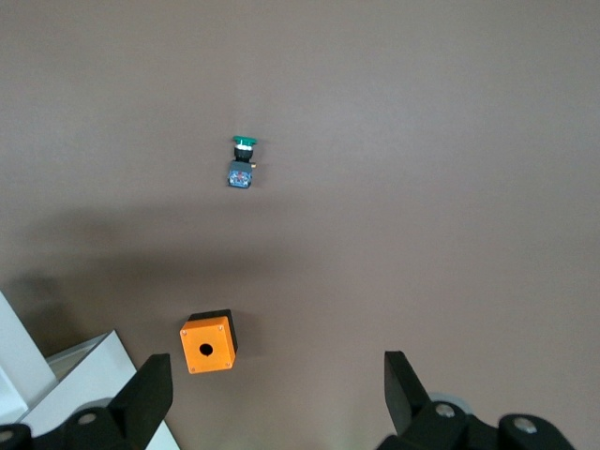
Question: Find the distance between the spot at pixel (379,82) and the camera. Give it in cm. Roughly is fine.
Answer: 57

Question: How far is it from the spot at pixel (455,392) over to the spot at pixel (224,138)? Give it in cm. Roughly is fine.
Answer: 62

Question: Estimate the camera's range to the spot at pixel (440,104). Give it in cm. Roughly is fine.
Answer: 57

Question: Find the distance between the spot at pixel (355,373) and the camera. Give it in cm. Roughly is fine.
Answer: 67

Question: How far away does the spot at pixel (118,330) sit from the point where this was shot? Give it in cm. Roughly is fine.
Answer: 65

